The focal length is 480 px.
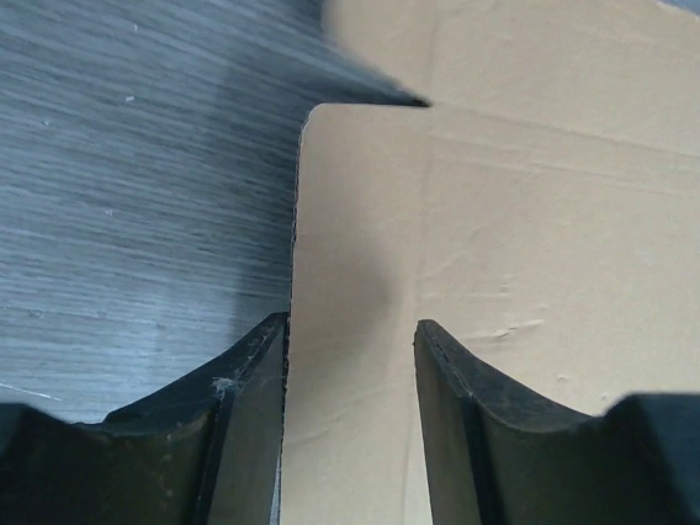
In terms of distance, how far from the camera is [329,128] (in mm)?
162

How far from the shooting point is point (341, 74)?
161 mm

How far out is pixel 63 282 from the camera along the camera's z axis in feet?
0.494

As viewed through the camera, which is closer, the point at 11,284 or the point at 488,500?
the point at 488,500

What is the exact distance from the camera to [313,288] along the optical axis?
16.9 centimetres

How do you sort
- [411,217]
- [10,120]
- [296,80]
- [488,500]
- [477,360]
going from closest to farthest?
[488,500] → [477,360] → [10,120] → [296,80] → [411,217]

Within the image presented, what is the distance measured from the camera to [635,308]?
23.4 centimetres

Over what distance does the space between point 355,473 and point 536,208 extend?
0.131 m

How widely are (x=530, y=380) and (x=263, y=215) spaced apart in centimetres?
14.1

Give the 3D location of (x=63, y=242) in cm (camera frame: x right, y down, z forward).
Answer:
(-8.7, -0.6, 14.6)

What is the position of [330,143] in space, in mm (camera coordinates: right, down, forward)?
(-6, -40, 162)

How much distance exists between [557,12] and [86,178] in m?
0.176

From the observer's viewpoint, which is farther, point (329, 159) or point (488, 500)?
point (329, 159)

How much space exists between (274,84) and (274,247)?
0.181ft

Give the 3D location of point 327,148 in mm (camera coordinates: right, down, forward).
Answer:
(-8, -38, 162)

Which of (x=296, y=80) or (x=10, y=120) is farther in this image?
(x=296, y=80)

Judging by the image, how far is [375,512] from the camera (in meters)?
0.202

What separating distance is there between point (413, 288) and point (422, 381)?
0.198 ft

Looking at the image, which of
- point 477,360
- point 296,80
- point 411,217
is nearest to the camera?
point 477,360

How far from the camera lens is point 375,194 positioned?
0.170 metres

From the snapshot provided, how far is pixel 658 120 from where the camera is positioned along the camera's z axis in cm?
21.2

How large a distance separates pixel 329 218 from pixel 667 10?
0.570 ft

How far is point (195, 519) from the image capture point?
6.8 centimetres
